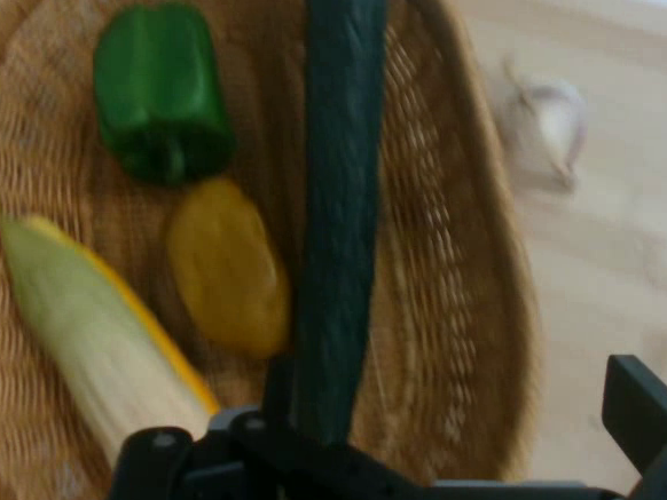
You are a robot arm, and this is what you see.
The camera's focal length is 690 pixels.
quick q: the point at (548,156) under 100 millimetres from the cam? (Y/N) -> N
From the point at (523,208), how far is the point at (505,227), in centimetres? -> About 8.0 centimetres apart.
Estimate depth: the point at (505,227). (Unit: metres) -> Depth: 0.304 metres.
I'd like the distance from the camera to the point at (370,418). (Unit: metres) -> 0.346 metres.
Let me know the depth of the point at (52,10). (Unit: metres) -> Close to 0.364 metres.
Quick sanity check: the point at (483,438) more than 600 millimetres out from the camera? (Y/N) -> N
